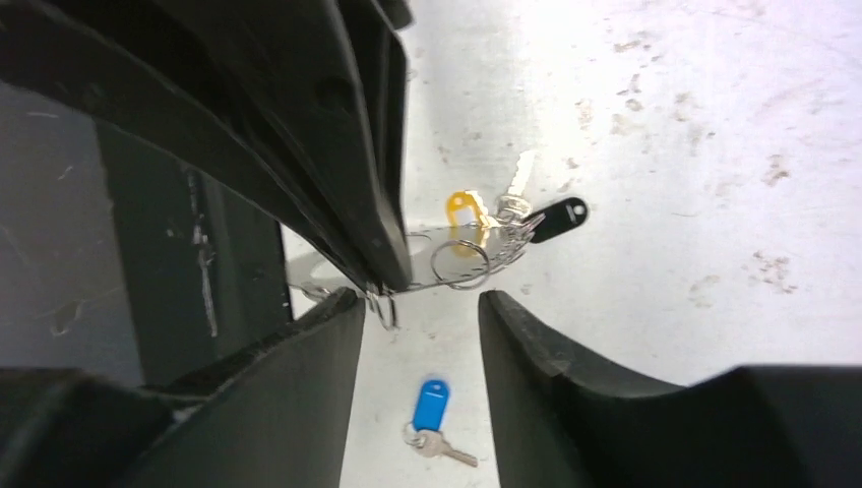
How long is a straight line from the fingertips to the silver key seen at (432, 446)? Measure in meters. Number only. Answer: 0.244
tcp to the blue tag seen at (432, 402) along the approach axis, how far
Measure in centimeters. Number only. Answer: 4.2
